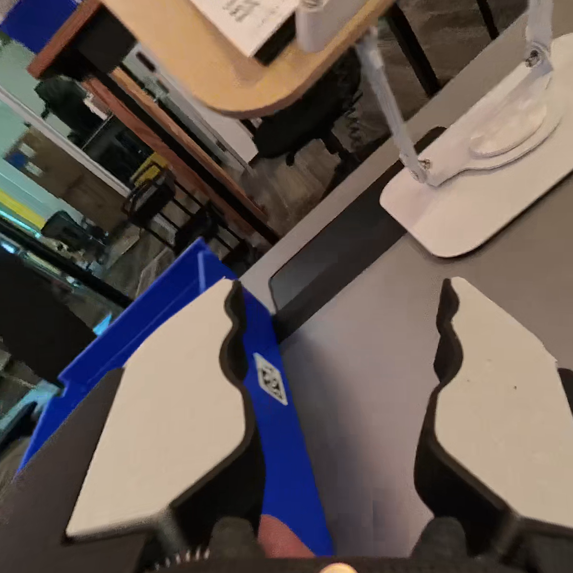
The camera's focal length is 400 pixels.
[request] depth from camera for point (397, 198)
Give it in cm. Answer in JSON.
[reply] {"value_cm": 38.1}
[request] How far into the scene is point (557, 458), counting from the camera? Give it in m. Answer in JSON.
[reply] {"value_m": 0.061}
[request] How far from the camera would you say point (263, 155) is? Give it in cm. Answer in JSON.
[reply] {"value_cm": 170.6}
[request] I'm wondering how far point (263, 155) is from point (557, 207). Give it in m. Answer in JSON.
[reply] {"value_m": 1.558}
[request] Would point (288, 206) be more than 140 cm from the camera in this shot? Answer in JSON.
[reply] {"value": true}
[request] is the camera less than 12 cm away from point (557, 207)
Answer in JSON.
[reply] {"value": false}
